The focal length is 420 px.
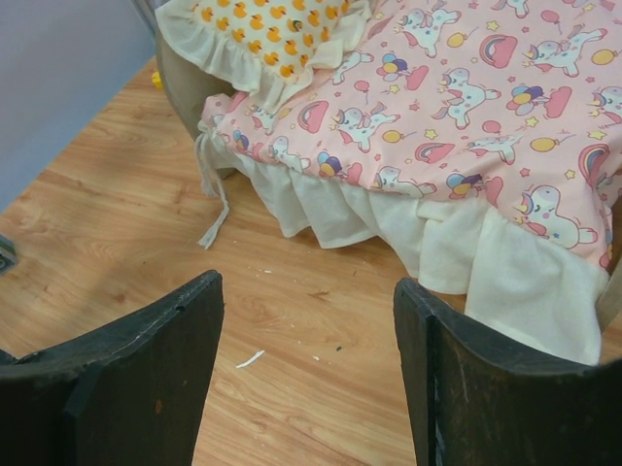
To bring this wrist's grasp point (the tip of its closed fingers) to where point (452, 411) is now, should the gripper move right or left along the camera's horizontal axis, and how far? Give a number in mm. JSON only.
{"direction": "right", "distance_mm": 29}

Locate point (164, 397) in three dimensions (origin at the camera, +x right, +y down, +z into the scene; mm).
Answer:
(-33, 38, 96)

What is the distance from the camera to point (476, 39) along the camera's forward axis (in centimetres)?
38.5

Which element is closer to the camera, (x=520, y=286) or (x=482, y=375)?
(x=482, y=375)

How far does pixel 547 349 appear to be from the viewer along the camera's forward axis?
284mm

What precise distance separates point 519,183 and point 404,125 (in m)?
0.12

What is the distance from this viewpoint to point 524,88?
0.35 metres

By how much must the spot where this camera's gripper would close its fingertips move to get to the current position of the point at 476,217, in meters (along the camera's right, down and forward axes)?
(0.126, -0.029, 0.159)

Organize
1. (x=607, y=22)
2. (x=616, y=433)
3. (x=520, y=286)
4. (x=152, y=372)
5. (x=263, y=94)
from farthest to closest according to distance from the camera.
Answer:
(x=263, y=94)
(x=607, y=22)
(x=520, y=286)
(x=152, y=372)
(x=616, y=433)

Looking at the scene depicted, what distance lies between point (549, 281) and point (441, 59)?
23.3 cm

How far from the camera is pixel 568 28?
1.173ft

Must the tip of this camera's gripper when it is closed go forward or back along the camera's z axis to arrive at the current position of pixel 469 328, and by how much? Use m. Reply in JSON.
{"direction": "back", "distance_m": 0.058}

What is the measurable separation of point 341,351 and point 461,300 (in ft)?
0.42

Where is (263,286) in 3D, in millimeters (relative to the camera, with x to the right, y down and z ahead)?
(-54, 63, 491)

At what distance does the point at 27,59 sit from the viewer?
75.0cm

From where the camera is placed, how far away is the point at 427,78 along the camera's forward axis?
1.283 feet

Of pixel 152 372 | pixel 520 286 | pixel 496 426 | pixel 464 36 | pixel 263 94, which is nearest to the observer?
pixel 496 426

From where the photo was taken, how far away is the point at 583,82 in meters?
0.32

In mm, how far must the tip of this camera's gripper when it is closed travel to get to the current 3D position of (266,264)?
363

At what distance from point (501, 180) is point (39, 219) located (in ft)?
2.26

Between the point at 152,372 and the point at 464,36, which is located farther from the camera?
the point at 464,36

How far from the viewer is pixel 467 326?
0.09 metres

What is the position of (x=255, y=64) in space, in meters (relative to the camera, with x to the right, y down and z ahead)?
(-0.059, -0.181, 0.446)

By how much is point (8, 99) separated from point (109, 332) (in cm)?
84.6

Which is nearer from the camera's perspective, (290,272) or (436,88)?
(436,88)

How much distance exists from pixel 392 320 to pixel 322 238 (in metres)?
0.11

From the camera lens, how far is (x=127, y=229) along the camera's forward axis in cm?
60.7
